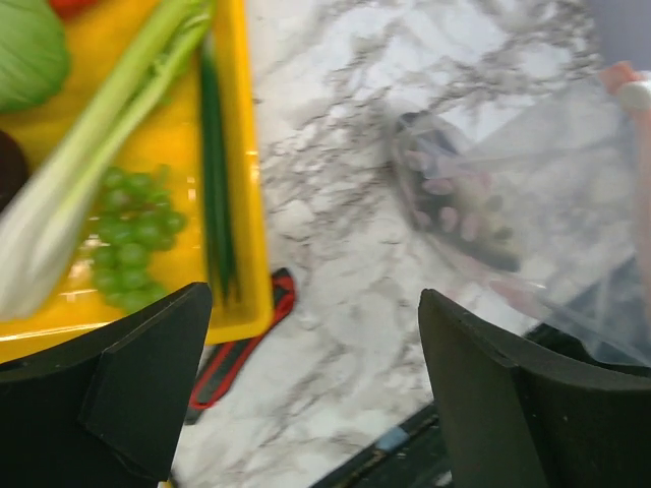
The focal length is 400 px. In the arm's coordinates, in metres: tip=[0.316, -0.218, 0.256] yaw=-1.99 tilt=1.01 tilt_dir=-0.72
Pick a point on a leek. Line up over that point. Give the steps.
Leek: at (42, 224)
Where the gripper would land: (212, 285)
Error right in the picture ≈ -0.122 m
Error up in the picture ≈ 0.044 m
Picture right, in the arm's axes = (cos(yaw), sin(yaw)) = (cos(-1.99), sin(-1.99)) = (-0.407, -0.913)
Picture up, in the arm's axes = (-sin(yaw), cos(yaw)) = (0.913, -0.407)
Move = error right · picture right + error up · picture up = -0.122 · (-0.407, -0.913) + 0.044 · (0.913, -0.407) = (0.090, 0.093) m
Target = tip + move = (0.316, -0.218) + (0.090, 0.093) = (0.406, -0.125) m
Distance to move = √(0.090² + 0.093²) = 0.129 m
Lined up to begin with (within 0.02 m)? 0.129 ≥ 0.02, so no
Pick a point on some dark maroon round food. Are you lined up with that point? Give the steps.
Dark maroon round food: at (14, 170)
Where the gripper would land: (212, 285)
Error right in the picture ≈ -0.137 m
Error up in the picture ≈ 0.080 m
Picture right, in the arm's axes = (cos(yaw), sin(yaw)) = (cos(-1.99), sin(-1.99)) = (-0.407, -0.913)
Picture up, in the arm's axes = (-sin(yaw), cos(yaw)) = (0.913, -0.407)
Move = error right · picture right + error up · picture up = -0.137 · (-0.407, -0.913) + 0.080 · (0.913, -0.407) = (0.129, 0.093) m
Target = tip + move = (0.316, -0.218) + (0.129, 0.093) = (0.445, -0.125) m
Distance to move = √(0.129² + 0.093²) = 0.159 m
Lined up (within 0.02 m)? 0.159 ≥ 0.02, so no
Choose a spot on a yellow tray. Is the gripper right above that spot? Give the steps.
Yellow tray: at (168, 139)
Where the gripper would land: (212, 285)
Error right in the picture ≈ -0.041 m
Error up in the picture ≈ 0.129 m
Picture right, in the arm's axes = (cos(yaw), sin(yaw)) = (cos(-1.99), sin(-1.99)) = (-0.407, -0.913)
Picture up, in the arm's axes = (-sin(yaw), cos(yaw)) = (0.913, -0.407)
Move = error right · picture right + error up · picture up = -0.041 · (-0.407, -0.913) + 0.129 · (0.913, -0.407) = (0.134, -0.015) m
Target = tip + move = (0.316, -0.218) + (0.134, -0.015) = (0.450, -0.233) m
Distance to move = √(0.134² + (-0.015)²) = 0.135 m
Lined up (within 0.02 m)? 0.135 ≥ 0.02, so no
